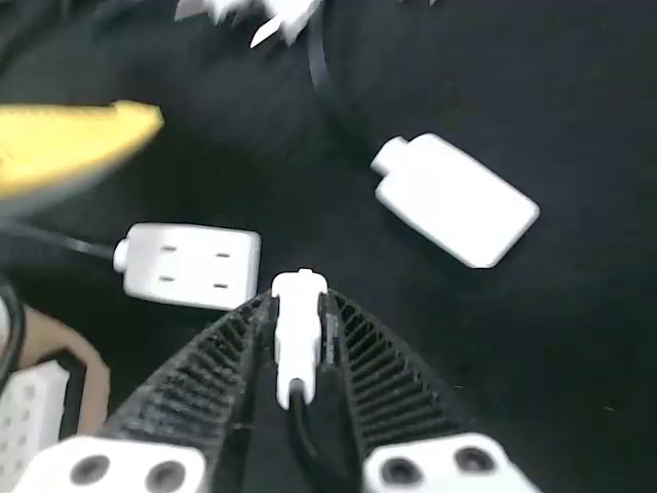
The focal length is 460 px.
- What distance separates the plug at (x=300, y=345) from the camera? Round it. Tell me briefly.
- The plug at (x=300, y=345) sits 12 cm from the camera.
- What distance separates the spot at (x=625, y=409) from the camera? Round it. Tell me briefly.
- The spot at (x=625, y=409) sits 18 cm from the camera.
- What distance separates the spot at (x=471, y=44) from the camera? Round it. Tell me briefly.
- The spot at (x=471, y=44) sits 18 cm from the camera.
